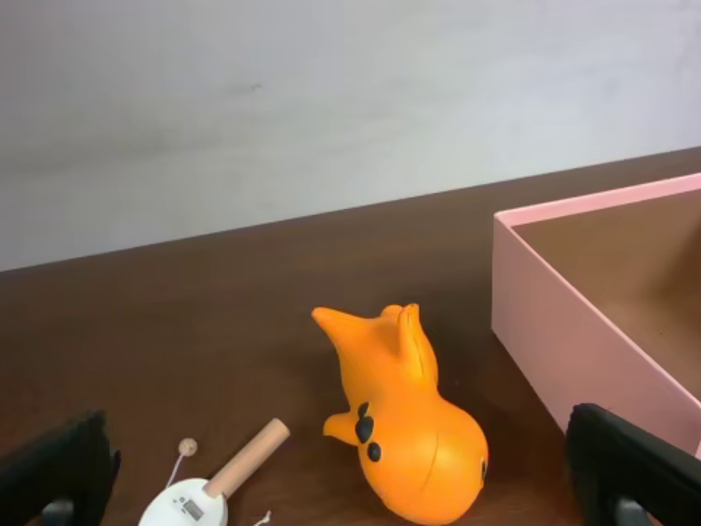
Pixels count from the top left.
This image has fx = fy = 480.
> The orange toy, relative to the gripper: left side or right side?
right
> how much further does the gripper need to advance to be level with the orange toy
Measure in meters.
roughly 0.094 m
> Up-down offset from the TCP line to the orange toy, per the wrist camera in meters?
down 0.099 m
